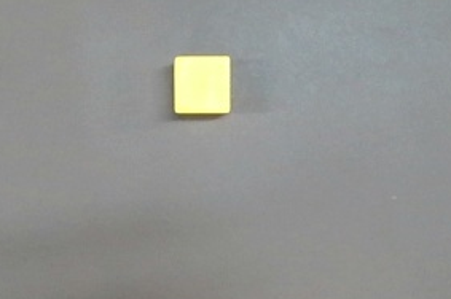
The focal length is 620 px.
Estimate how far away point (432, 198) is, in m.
0.595
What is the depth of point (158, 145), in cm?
59.4
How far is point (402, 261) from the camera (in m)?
0.604
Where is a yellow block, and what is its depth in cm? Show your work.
Position in the image: (201, 75)
Edges: (202, 56), (202, 113)
Size in the image = 113 - 56 = 57 px
Actual size ≈ 5.1 cm
Depth = focal length · actual size / size in the image = 620 · 5.1 / 57 = 55.5 cm
